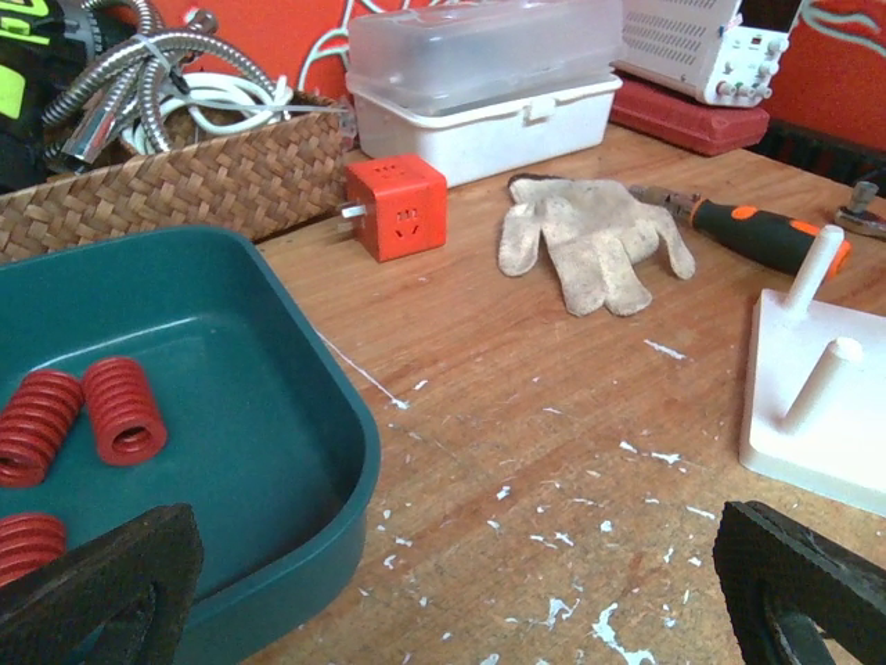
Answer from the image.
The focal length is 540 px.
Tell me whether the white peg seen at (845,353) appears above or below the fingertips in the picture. above
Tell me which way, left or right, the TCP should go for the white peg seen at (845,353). right
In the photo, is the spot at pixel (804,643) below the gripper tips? yes
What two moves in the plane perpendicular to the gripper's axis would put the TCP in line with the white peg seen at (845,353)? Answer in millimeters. right 168, then down 34
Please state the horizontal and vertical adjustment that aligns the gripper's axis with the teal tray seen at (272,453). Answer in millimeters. left 93, then down 97
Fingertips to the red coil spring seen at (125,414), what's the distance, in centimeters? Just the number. 21.8
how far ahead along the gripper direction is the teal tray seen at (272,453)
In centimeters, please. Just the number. 14.6
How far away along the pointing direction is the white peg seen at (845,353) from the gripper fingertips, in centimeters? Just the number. 13.5
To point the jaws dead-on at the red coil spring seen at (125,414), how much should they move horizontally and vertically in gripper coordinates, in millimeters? left 155, then down 68
